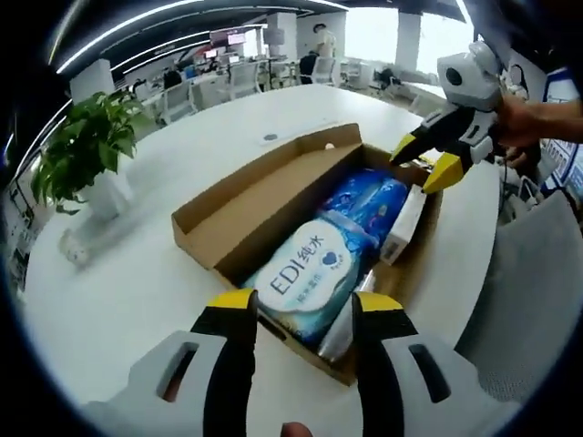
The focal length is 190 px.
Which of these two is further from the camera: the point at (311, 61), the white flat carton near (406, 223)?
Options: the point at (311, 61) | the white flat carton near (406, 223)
the point at (311, 61)
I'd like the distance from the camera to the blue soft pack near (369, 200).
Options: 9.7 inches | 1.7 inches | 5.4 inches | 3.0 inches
9.7 inches
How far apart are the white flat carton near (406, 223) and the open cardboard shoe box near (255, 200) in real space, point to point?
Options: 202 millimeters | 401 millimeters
202 millimeters
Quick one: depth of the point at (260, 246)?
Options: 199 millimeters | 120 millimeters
199 millimeters
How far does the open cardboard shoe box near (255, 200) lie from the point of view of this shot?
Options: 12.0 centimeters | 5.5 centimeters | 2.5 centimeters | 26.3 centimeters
26.3 centimeters
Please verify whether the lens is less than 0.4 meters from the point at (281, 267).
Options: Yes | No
Yes
